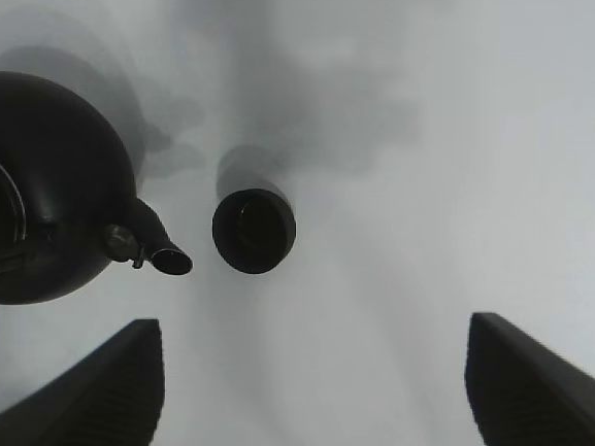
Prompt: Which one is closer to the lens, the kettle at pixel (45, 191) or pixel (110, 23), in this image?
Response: the kettle at pixel (45, 191)

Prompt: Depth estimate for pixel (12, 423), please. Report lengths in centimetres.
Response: 8 cm

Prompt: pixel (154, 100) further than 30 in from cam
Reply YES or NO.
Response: NO

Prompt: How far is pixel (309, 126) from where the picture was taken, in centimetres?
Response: 30 cm

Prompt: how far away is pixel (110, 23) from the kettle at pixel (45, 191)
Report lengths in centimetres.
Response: 14 cm

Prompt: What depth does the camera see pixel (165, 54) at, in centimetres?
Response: 33 cm

